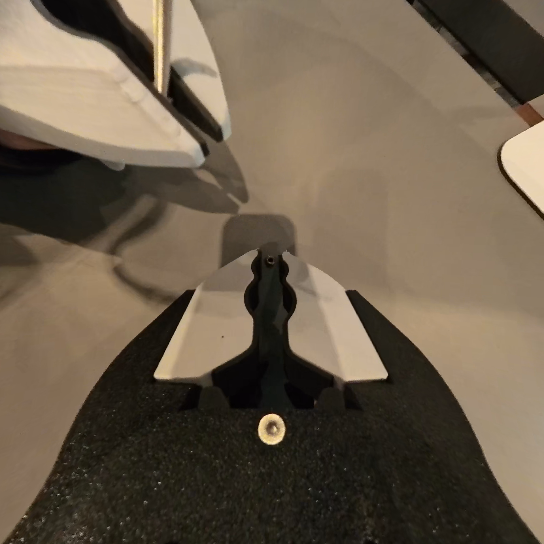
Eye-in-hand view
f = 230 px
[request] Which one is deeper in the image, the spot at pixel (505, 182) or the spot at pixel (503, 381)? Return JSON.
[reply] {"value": "spot at pixel (505, 182)"}
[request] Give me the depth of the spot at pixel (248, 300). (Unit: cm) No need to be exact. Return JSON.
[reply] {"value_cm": 9}
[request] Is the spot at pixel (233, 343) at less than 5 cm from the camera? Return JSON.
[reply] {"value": false}
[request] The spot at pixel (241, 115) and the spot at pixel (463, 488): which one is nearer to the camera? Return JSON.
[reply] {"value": "spot at pixel (463, 488)"}
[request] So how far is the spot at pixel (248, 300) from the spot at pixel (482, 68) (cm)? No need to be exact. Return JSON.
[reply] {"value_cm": 33}
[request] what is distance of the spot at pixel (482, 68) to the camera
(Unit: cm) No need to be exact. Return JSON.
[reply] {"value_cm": 23}
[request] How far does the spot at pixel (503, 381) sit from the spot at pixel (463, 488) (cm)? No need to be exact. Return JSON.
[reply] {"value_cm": 15}
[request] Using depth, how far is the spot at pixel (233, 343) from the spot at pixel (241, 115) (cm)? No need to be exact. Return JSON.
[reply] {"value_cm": 18}
